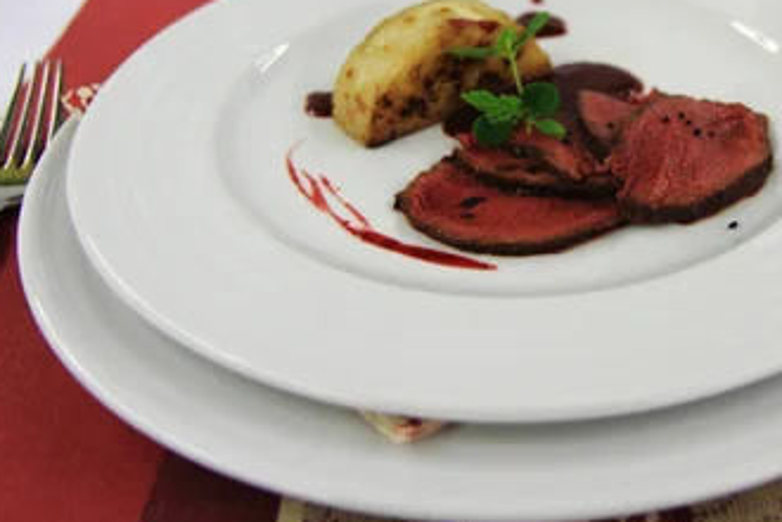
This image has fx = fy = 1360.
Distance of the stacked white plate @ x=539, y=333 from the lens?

Roughly 0.356 meters from the viewpoint.

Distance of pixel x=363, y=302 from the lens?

Roughly 0.369 meters from the viewpoint.

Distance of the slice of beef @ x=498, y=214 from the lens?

Roughly 0.422 meters from the viewpoint.

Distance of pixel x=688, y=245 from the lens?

Roughly 0.415 meters from the viewpoint.

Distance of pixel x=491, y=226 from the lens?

Roughly 0.417 meters from the viewpoint.

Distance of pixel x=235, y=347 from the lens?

Roughly 0.347 meters from the viewpoint.

